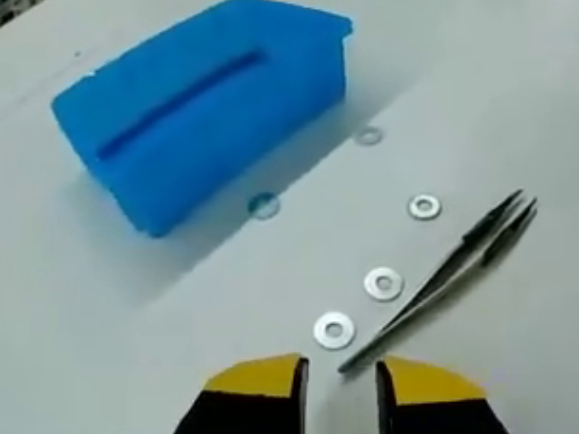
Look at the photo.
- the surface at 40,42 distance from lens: 481 mm.
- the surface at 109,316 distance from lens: 178 mm.
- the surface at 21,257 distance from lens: 213 mm.
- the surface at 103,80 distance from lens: 238 mm.
